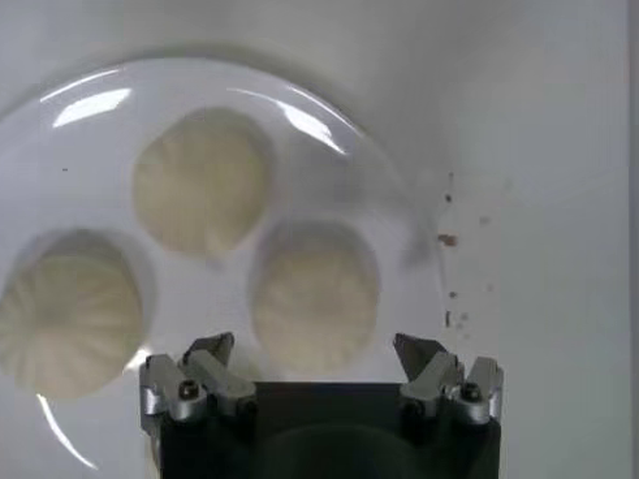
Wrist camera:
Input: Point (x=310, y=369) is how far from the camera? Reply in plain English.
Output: Somewhere near 27.7 centimetres.
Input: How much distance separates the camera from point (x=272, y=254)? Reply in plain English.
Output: About 27.2 centimetres.
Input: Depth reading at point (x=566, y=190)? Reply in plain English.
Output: That's 31.7 centimetres.
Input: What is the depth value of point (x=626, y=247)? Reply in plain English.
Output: 32.6 centimetres, roughly.
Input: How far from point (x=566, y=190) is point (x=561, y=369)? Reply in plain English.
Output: I get 12.8 centimetres.
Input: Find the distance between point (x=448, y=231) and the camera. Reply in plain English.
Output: Around 29.8 centimetres.
